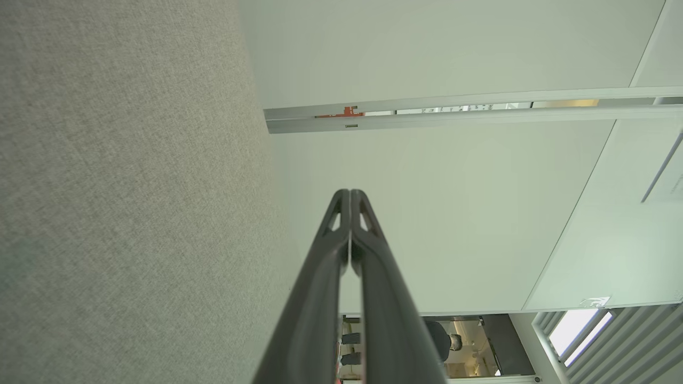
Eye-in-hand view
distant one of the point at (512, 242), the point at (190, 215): The point at (512, 242).
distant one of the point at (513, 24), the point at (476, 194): The point at (476, 194).
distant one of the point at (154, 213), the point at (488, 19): The point at (488, 19).
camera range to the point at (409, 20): 0.587 metres.
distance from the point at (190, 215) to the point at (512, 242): 1.089 metres.
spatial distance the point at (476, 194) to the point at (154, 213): 0.878 metres.
